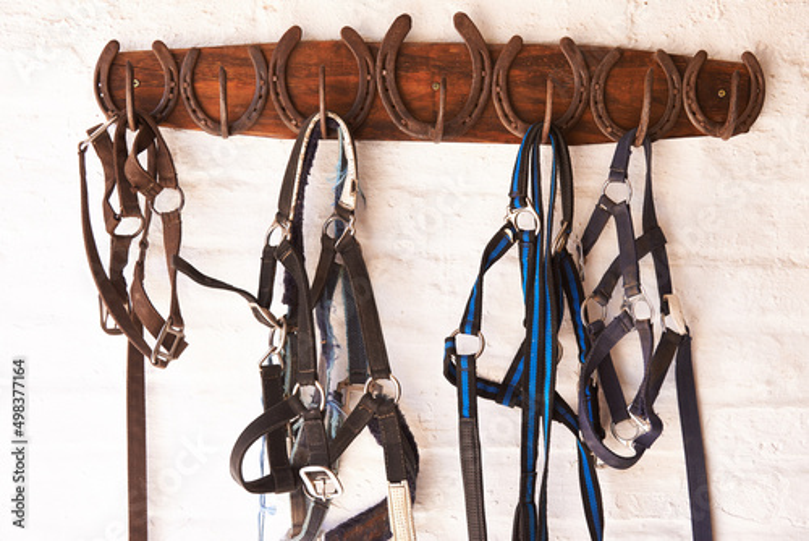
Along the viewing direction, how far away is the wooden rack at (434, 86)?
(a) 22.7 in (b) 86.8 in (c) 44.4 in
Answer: c
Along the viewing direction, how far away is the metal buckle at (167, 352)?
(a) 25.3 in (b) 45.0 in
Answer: b
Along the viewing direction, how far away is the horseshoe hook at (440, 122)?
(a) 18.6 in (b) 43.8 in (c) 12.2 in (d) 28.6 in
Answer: b
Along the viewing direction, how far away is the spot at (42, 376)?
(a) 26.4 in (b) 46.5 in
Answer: b
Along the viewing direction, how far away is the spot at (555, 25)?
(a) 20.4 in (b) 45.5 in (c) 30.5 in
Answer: b
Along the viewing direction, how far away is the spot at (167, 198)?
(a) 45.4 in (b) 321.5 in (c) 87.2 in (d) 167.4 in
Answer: a
